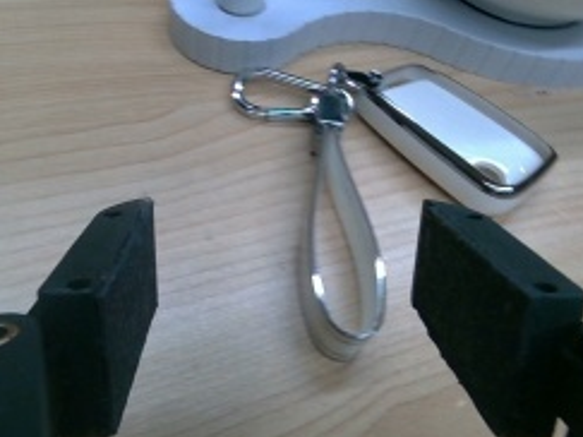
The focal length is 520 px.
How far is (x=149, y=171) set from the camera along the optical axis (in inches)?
9.47

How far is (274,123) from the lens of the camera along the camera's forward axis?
27.2 centimetres

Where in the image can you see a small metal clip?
[284,99]

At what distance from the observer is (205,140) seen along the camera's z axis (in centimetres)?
25.7

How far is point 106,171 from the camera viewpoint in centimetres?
23.8

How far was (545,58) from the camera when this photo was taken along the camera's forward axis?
0.318m

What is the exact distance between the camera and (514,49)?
316 mm

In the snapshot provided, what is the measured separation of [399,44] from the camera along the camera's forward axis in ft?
1.067

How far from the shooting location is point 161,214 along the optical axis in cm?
22.7
